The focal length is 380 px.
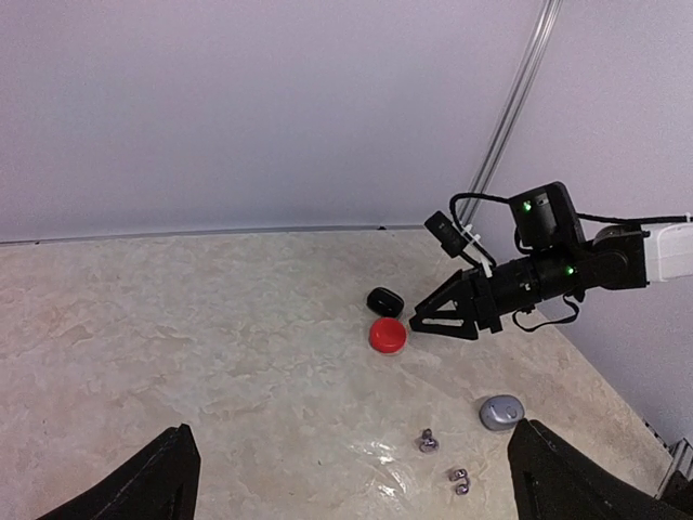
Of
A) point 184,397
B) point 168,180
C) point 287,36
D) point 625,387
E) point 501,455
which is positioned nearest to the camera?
point 184,397

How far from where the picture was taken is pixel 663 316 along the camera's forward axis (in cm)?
53.7

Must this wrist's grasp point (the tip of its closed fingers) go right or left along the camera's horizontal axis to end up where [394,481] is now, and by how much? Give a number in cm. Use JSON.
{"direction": "right", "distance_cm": 4.6}

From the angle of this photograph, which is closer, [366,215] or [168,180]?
[168,180]

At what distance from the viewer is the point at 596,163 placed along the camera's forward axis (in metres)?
0.643

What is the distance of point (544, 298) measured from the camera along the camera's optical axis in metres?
0.390

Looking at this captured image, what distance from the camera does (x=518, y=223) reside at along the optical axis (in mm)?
403

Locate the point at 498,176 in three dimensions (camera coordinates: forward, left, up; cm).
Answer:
(85.8, -36.2, 20.4)

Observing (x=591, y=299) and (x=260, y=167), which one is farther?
(x=591, y=299)

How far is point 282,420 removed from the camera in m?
0.369

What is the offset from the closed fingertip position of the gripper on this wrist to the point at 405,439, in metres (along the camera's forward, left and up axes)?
(0.295, -0.062, -0.147)

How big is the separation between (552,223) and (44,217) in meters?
0.708

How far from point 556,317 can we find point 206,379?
703 mm

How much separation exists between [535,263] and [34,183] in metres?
0.691

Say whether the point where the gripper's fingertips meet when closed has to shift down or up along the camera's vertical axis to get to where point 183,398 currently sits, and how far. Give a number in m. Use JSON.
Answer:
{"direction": "down", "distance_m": 0.091}

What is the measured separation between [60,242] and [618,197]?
3.226ft

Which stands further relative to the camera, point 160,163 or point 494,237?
point 494,237

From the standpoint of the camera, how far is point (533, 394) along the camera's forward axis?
49.9 centimetres

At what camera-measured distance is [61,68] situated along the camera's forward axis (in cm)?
36.5

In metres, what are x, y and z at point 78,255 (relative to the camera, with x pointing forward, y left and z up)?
(0.463, 0.393, 0.008)

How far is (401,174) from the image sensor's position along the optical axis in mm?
774

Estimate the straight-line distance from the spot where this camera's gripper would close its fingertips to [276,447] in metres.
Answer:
0.290

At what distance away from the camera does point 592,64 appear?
0.607 metres

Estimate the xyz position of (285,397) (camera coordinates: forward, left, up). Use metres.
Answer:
(0.397, 0.068, -0.149)

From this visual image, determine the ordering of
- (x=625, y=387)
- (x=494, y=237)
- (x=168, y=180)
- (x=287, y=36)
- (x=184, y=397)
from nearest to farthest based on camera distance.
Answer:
(x=184, y=397) → (x=287, y=36) → (x=168, y=180) → (x=625, y=387) → (x=494, y=237)

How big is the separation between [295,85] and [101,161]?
0.322 m

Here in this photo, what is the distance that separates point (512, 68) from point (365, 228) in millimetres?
495
